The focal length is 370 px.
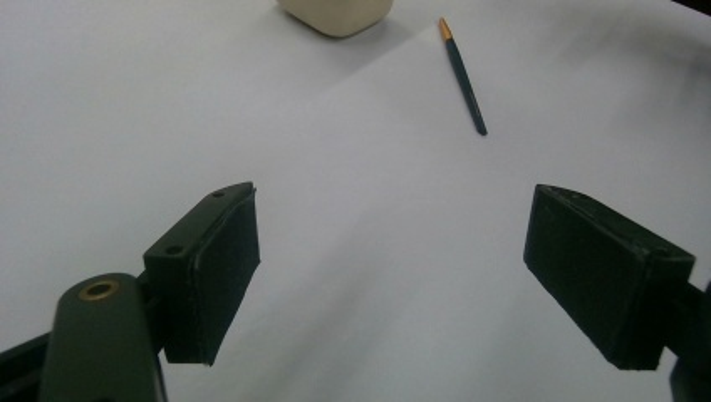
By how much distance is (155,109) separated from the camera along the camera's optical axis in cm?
21.5

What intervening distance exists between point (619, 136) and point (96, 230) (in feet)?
1.109

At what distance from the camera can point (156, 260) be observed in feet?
0.203

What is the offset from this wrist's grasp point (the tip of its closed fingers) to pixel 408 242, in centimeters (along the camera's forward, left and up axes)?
(7.7, -1.7, -1.9)

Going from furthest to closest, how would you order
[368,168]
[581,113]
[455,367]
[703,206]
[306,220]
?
1. [581,113]
2. [703,206]
3. [368,168]
4. [306,220]
5. [455,367]

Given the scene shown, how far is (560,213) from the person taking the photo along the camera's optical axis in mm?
91

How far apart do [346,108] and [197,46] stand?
118mm

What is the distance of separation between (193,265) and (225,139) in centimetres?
16.2

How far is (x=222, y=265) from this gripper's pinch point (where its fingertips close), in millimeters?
54

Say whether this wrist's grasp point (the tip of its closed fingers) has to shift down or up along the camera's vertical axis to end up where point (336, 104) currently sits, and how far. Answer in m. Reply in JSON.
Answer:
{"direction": "up", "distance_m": 0.066}

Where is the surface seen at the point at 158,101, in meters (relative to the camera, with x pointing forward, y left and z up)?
(0.220, 0.120, 0.061)

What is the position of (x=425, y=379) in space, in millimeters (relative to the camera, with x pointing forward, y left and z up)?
(150, -29, -74)

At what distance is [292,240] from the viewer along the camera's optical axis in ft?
0.586

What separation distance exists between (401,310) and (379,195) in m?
0.066

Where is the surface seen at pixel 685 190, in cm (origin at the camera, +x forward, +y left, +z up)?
(24.6, -22.4, 0.8)

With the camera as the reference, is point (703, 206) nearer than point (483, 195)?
No

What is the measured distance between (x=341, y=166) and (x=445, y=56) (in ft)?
0.509

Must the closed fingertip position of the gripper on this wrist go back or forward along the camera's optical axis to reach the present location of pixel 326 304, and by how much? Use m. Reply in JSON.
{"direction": "forward", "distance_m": 0.051}

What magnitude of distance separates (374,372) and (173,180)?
0.136 meters

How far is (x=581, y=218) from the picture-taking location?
85 millimetres

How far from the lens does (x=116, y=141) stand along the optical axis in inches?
7.76

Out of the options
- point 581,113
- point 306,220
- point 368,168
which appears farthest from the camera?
point 581,113

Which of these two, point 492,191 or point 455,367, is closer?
point 455,367

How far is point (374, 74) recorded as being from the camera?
268 millimetres

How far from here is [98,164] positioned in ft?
0.611

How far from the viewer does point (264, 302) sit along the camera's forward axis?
6.23 inches
